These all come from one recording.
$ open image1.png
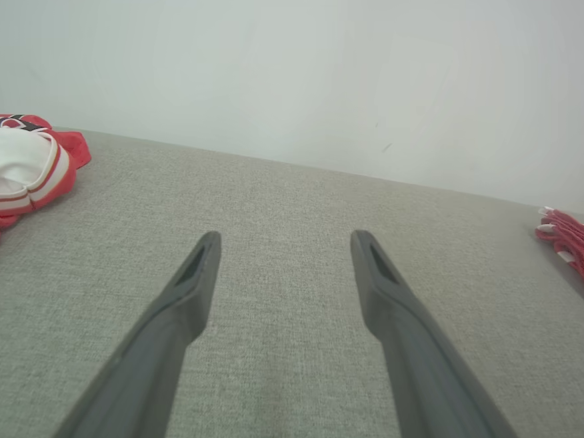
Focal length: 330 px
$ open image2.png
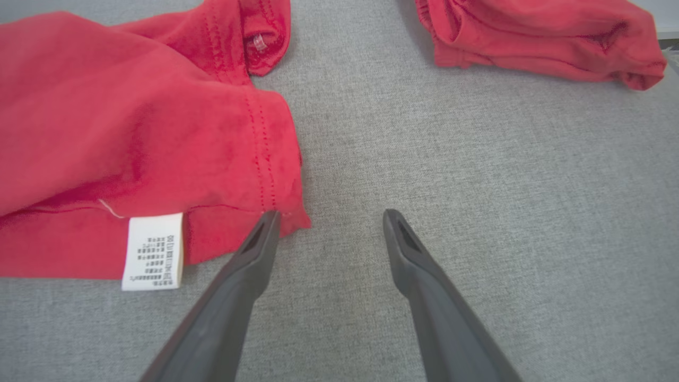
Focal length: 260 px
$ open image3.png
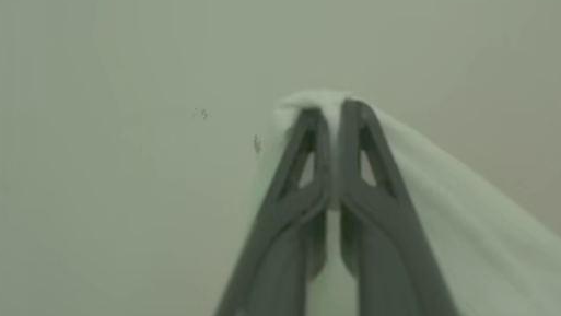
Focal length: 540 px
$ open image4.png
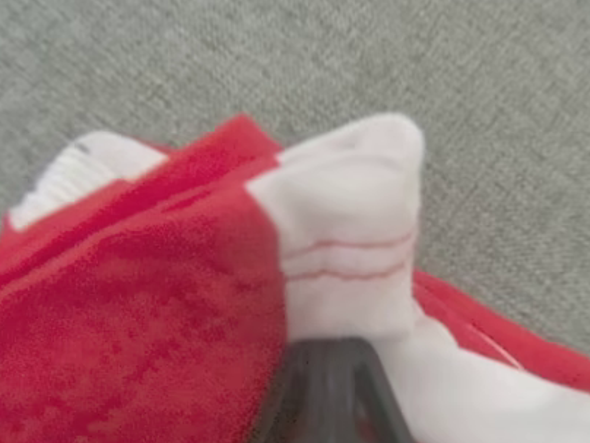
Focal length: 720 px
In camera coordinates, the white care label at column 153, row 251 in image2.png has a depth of 11cm.
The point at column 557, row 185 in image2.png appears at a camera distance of 14cm.
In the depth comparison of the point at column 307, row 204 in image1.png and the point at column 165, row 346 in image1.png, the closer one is the point at column 165, row 346 in image1.png.
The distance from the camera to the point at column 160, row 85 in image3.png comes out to 27cm.
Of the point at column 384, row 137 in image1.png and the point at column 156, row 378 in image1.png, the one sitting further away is the point at column 384, row 137 in image1.png.
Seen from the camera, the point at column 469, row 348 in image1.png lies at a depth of 21cm.
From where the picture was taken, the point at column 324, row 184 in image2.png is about 14cm away.
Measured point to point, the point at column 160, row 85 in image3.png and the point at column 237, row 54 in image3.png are 4cm apart.
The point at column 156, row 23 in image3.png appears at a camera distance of 26cm.
